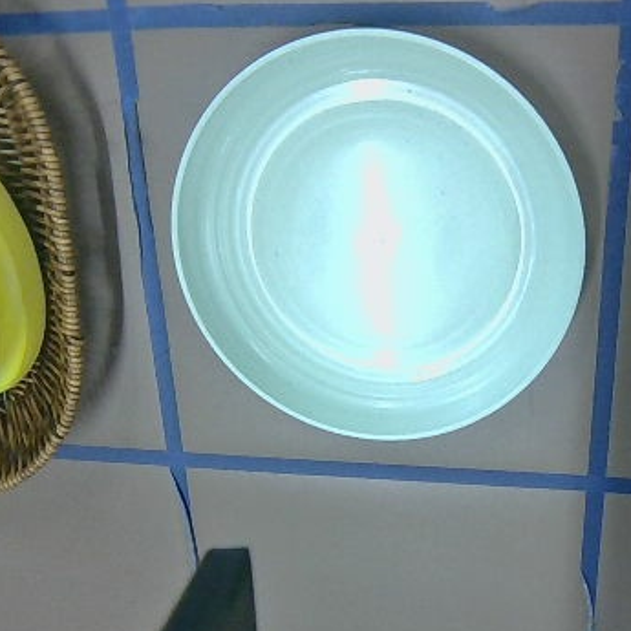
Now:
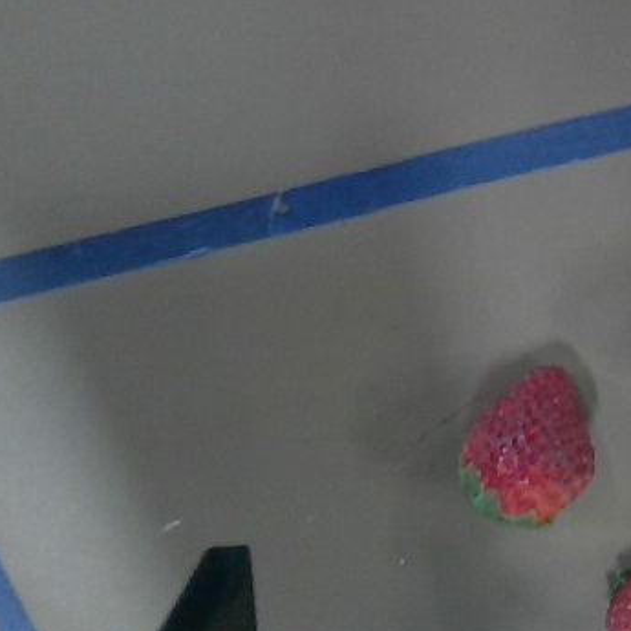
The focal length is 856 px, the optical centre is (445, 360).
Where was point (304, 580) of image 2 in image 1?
out of view
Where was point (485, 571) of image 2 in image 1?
out of view
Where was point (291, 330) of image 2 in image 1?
out of view
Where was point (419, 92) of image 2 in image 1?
out of view
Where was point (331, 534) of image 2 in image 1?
out of view
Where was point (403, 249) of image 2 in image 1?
out of view
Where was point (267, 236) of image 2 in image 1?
out of view
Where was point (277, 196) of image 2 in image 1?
out of view
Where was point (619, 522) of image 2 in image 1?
out of view
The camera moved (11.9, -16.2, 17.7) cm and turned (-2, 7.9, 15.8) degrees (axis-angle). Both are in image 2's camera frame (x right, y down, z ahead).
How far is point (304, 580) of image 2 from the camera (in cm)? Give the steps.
Match in image 1: out of view, so can't triangulate
Estimated depth: about 23.4 cm
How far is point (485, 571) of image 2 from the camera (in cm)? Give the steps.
Match in image 1: out of view, so can't triangulate
Estimated depth: about 24.0 cm
